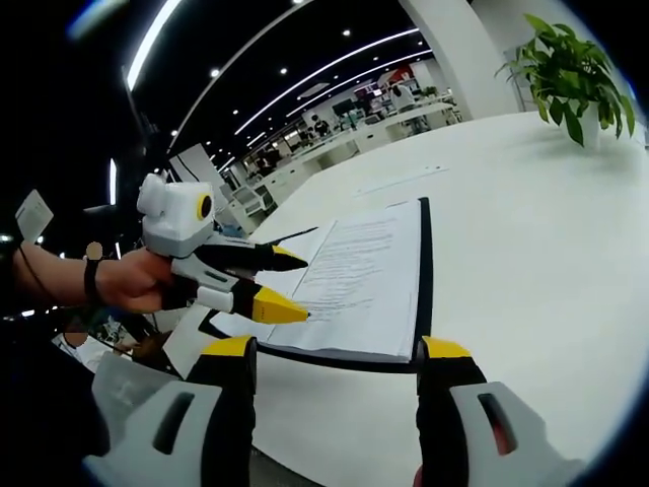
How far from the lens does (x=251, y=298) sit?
167 mm

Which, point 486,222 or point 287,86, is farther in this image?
point 287,86

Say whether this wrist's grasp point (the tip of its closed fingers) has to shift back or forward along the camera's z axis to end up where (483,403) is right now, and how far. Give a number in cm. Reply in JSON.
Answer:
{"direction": "back", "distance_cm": 7.1}

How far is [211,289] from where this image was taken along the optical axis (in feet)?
0.512

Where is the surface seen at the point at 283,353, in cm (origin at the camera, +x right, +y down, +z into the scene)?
(-6.3, 13.5, 24.7)

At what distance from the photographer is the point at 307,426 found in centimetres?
15.1

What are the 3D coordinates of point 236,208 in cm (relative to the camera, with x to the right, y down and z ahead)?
(-167.6, -70.0, 344.7)

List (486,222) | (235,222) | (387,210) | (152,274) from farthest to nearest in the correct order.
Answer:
(235,222), (387,210), (486,222), (152,274)

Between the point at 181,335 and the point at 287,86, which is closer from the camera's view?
the point at 181,335

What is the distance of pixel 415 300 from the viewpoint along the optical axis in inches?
8.12

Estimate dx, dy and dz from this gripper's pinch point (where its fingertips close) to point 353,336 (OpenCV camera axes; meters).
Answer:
(0.017, 0.027, 0.079)

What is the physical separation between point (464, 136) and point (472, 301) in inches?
27.40

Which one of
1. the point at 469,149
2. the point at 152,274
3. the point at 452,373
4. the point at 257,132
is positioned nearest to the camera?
the point at 452,373

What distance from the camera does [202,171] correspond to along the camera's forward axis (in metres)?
3.968

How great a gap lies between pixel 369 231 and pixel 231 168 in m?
5.777

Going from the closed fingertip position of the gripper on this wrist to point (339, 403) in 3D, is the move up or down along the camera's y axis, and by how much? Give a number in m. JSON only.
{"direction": "down", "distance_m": 0.083}

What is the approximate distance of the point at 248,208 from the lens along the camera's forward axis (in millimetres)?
3370

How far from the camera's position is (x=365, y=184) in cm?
61.8

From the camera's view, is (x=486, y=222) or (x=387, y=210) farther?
(x=387, y=210)

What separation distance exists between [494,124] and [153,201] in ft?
3.392

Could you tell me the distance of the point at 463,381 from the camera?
76 mm

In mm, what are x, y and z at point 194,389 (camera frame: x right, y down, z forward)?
(-69, 70, 73)

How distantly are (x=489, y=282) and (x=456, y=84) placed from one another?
283.3 centimetres

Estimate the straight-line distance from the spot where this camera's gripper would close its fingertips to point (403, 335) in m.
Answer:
0.084

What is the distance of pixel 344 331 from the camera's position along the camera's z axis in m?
0.217

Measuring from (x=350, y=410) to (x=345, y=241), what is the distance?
27.3 cm

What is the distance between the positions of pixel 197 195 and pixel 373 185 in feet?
1.615
